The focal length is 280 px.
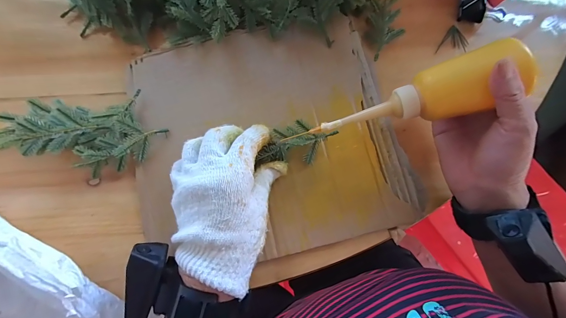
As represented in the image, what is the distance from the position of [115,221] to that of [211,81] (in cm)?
17.9

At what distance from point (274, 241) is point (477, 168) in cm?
19.7

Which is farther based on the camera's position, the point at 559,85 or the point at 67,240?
the point at 559,85

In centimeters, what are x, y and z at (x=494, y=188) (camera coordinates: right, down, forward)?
(18.2, 2.5, 23.2)

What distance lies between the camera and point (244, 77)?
309 millimetres

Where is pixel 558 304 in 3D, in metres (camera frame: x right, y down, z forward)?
(0.243, 0.129, 0.239)

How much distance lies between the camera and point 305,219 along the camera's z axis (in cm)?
28.1

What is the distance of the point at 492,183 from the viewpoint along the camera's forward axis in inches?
9.13

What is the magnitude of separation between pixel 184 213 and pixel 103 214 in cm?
12.3

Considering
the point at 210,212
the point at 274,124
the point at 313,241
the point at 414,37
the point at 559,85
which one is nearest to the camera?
the point at 210,212

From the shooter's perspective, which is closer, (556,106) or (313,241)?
(313,241)

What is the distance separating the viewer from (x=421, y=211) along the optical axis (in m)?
0.28

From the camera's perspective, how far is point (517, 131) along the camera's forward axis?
21.0 cm

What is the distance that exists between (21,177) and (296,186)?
0.30m

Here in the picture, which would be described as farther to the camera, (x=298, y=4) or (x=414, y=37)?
(x=414, y=37)

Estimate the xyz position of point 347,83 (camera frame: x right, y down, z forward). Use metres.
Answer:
(0.073, -0.084, 0.307)

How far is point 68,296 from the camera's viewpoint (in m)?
0.24

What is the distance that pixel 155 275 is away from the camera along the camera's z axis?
0.740 feet

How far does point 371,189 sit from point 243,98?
0.555 feet

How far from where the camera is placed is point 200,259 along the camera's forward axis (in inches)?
8.51

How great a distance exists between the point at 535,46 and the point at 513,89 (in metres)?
0.20

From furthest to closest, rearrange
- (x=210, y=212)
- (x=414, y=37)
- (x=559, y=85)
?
(x=559, y=85) → (x=414, y=37) → (x=210, y=212)

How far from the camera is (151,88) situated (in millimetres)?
309
